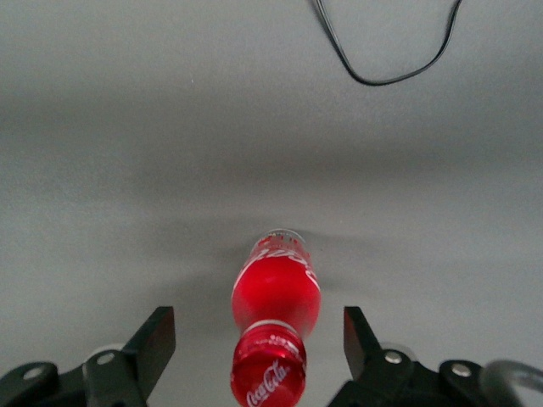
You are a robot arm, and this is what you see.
[request] Please report the distance between the lens and the bottle seen at (276,292).
[reply] 16.3 cm
[request] Depth to the spot at pixel (108,274), please.
[reply] 29.9 cm
[request] Could you estimate how far the spot at pixel (198,200) is from the camera?
[reply] 29.2 cm
[request] What's the z-distance of the spot at pixel (460,298) from the camera?
[reply] 29.3 cm
[request] camera to the spot at pixel (466,335) distance pls
[reply] 29.5 cm
